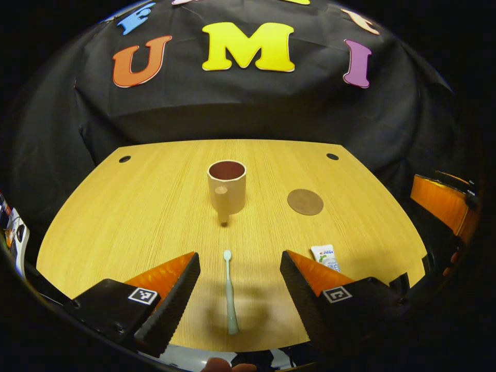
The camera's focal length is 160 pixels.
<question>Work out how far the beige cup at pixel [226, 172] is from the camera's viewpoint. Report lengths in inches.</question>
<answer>About 12.6 in</answer>
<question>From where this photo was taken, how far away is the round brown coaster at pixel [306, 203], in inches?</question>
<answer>About 13.2 in</answer>
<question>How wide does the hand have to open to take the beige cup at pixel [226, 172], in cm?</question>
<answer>About 6.2 cm</answer>
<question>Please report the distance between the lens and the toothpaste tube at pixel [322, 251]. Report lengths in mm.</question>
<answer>About 228 mm</answer>
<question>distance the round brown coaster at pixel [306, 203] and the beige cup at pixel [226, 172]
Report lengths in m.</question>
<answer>About 0.187 m</answer>
